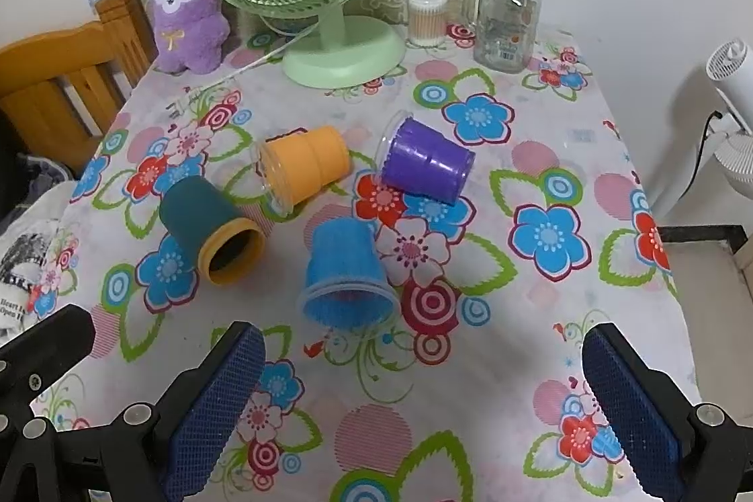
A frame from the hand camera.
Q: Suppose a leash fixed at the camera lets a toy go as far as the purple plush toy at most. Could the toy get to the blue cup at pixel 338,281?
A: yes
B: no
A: A: yes
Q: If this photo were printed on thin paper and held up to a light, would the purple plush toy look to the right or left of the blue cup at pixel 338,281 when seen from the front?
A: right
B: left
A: B: left
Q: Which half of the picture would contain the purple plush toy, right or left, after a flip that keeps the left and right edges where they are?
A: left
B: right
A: A: left
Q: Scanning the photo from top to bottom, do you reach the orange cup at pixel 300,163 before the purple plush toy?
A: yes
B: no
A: B: no
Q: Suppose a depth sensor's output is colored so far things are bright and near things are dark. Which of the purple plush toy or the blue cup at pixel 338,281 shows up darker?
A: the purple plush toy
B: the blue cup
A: B: the blue cup
